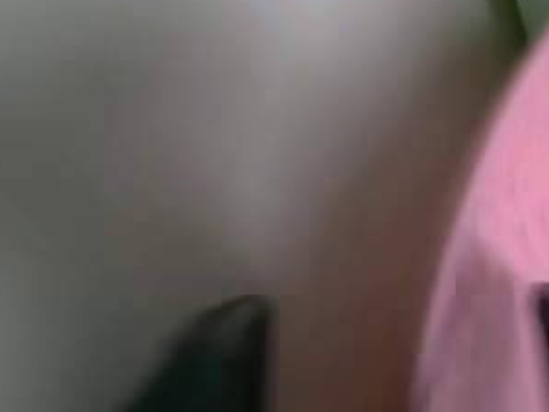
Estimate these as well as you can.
pixel [235, 141] depth (from camera) = 125 mm
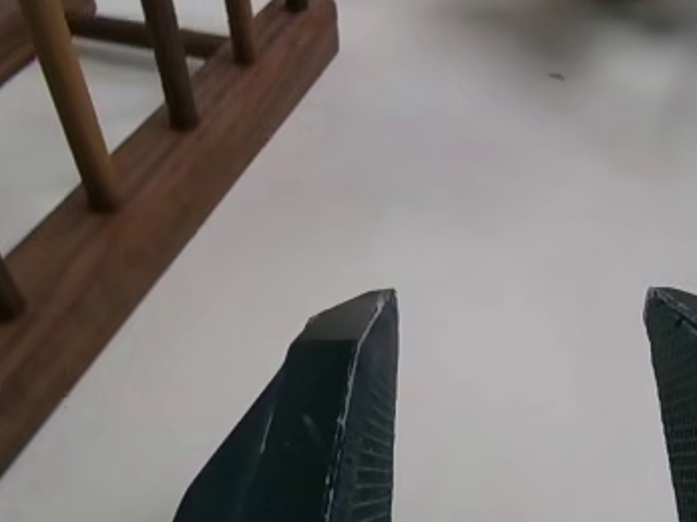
pixel [223, 510] depth (from camera) = 68 mm
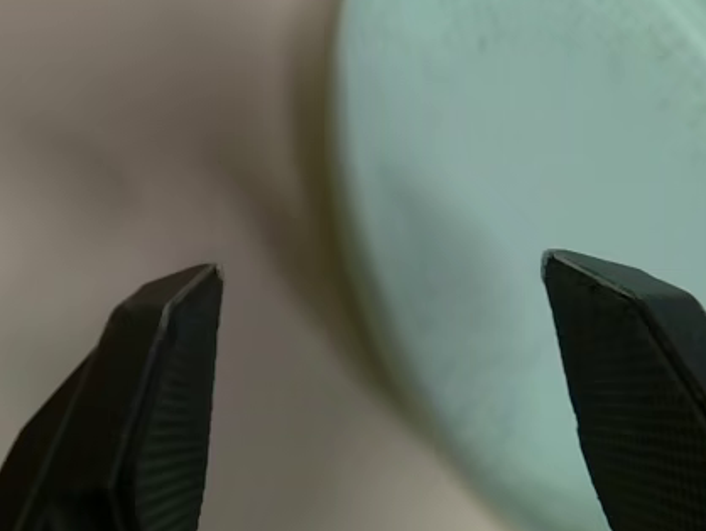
pixel [497, 147] depth (from camera) = 170 mm
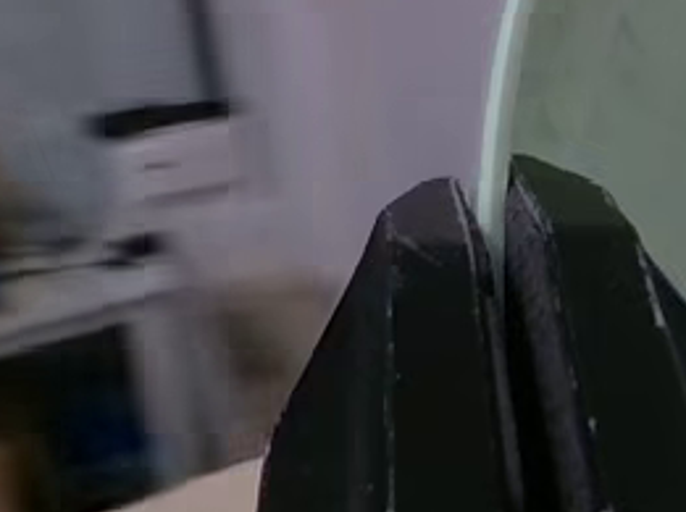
pixel [508, 468] depth (from camera) = 64 mm
